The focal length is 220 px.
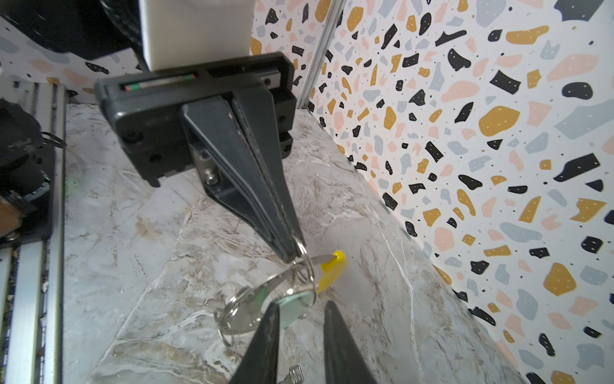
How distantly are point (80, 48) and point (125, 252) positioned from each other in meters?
0.319

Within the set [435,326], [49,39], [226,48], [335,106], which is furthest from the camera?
[335,106]

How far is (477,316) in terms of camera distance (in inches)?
21.77

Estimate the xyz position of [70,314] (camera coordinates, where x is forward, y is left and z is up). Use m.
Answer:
(0.290, 0.314, -0.158)

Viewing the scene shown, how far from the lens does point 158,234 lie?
39.4 centimetres

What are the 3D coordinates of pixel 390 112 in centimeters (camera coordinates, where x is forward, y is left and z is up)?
(65.2, -26.9, 21.8)

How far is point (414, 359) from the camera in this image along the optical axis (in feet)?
1.363

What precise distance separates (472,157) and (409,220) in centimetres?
23.2

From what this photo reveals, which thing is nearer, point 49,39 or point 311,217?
point 49,39

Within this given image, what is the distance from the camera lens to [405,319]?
1.515 ft

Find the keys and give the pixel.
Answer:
(295, 373)

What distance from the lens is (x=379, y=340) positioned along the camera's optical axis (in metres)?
0.414

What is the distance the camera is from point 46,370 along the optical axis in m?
0.256

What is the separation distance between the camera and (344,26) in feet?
2.386

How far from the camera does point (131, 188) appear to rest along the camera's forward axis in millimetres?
428

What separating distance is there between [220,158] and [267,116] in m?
0.032

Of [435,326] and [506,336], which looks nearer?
[435,326]

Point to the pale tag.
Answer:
(294, 306)

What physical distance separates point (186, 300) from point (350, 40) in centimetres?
81.3
